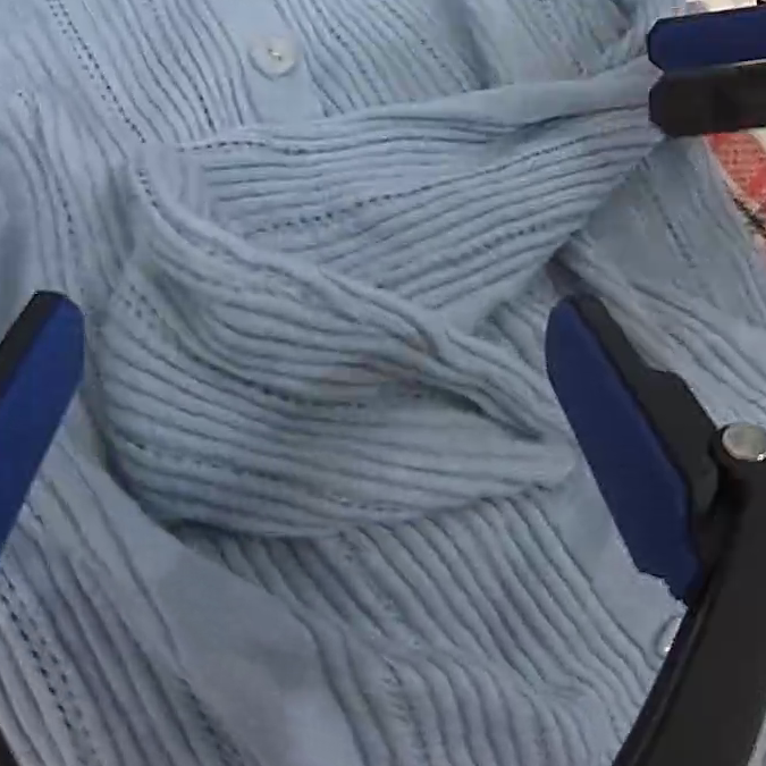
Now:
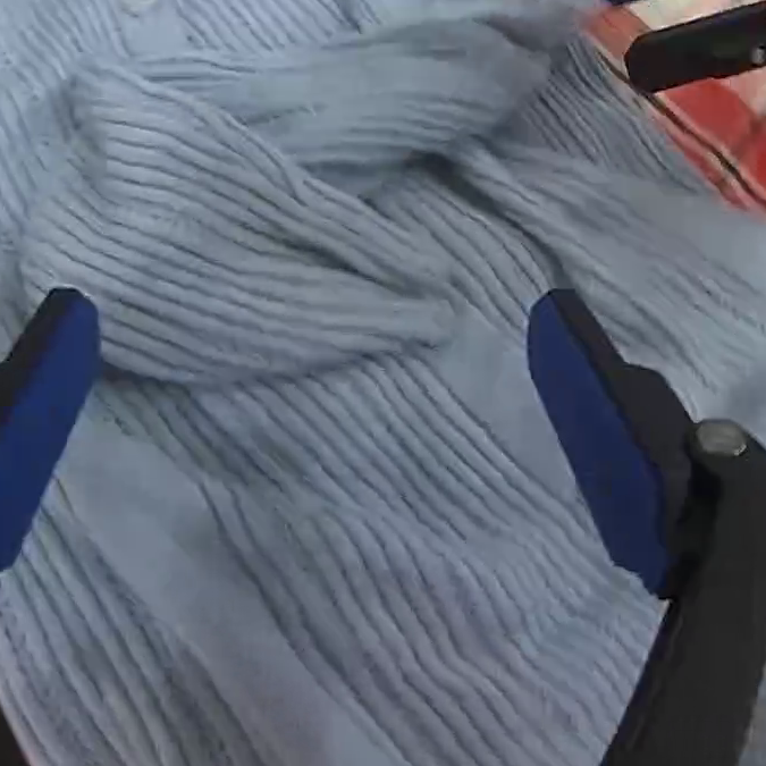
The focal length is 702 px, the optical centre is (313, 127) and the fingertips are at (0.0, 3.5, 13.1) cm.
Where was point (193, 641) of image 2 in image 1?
out of view
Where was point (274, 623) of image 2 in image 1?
[360, 762]
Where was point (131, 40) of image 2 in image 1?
[261, 104]
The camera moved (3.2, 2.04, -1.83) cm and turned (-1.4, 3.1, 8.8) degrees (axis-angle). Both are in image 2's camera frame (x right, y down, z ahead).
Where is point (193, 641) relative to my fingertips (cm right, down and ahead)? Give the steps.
Same point in image 1: out of view, so can't triangulate
Depth ≈ 11.3 cm
Right of the camera ≈ -2.5 cm
Down from the camera ≈ 10.5 cm
From the fingertips = (right, down, depth) - fingertips = (-2.5, 10.5, 11.3) - (0.0, 3.5, 13.1) = (-2.5, 7.0, -1.8) cm
Between the fingers? no
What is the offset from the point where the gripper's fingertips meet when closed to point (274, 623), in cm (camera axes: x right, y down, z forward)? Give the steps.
Same point in image 1: (360, 762)
Lens distortion: too large to triangulate
Depth ≈ 11.8 cm
Right of the camera ≈ -0.8 cm
Down from the camera ≈ 10.2 cm
From the fingertips = (right, down, depth) - fingertips = (-0.8, 10.2, 11.8) - (0.0, 3.5, 13.1) = (-0.8, 6.7, -1.3) cm
Between the fingers? no
